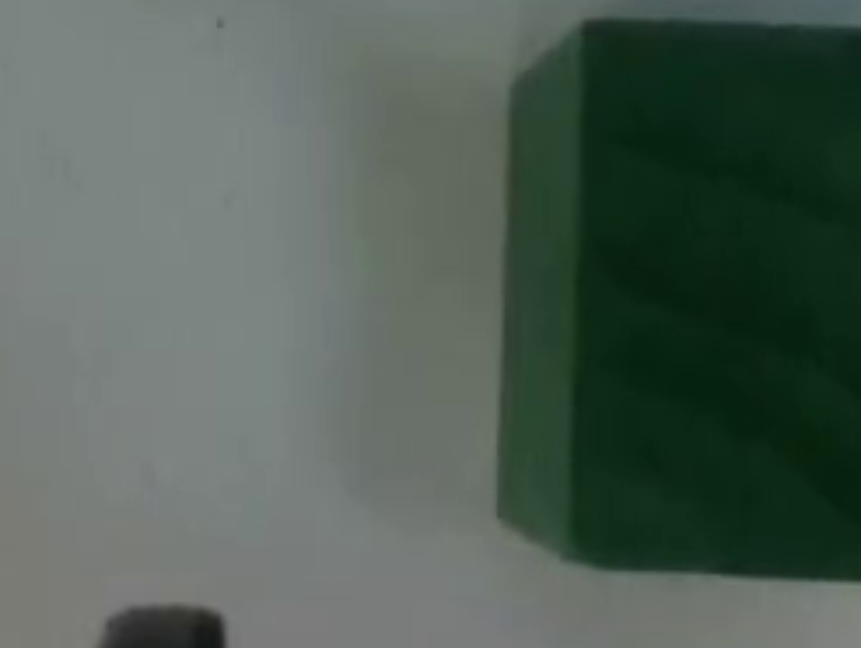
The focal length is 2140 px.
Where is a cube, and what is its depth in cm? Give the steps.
Position in the image: (824, 302)
Endpoints: (807, 580), (828, 31)
Span in the image = √((828 - 807)² + (580 - 31)²) = 549 px
Physical span ≈ 4.9 cm
Distance from the camera = focal length × physical span / span in the image = 2140 × 4.9 / 549 = 19.1 cm
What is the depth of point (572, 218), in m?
0.20
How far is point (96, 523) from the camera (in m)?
0.24
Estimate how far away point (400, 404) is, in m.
0.24
